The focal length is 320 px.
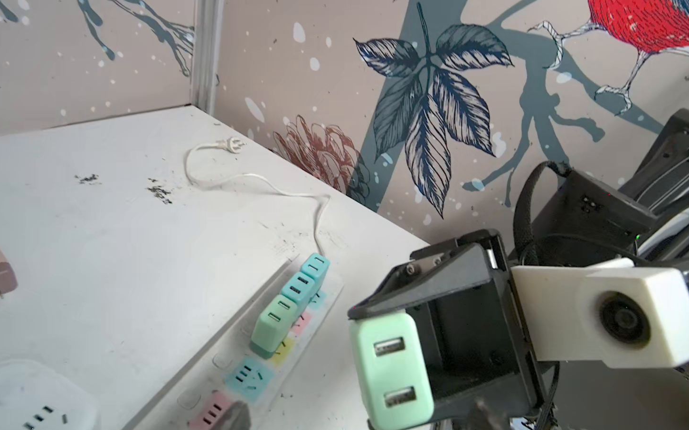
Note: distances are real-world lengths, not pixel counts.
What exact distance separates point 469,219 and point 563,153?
204 mm

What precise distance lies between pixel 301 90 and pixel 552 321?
2.187ft

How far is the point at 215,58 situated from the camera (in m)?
0.787

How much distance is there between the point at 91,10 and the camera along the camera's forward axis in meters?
0.567

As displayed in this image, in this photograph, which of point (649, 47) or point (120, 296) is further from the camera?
point (649, 47)

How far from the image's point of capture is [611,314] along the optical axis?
12.6cm

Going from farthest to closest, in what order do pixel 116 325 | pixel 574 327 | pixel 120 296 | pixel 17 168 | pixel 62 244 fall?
pixel 17 168, pixel 62 244, pixel 120 296, pixel 116 325, pixel 574 327

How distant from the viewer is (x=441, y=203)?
691 millimetres

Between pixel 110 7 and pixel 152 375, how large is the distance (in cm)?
59.8

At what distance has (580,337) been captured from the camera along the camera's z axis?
0.477ft

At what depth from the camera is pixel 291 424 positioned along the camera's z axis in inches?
12.26

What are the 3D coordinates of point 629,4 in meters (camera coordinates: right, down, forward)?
(0.409, -0.281, 0.455)

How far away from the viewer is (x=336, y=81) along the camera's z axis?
2.219ft

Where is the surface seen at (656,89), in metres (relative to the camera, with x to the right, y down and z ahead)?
(0.479, -0.179, 0.479)

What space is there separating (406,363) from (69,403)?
27.6cm

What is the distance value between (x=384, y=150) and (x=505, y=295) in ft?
1.798

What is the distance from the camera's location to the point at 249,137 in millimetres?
836

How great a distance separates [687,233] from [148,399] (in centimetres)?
57.7

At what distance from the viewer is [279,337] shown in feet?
1.027

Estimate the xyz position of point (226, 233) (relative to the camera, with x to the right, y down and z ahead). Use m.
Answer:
(-0.177, 0.028, 0.491)

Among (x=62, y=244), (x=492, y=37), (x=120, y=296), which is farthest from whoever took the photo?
(x=492, y=37)

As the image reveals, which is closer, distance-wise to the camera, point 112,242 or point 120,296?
point 120,296

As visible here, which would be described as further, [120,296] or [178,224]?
[178,224]
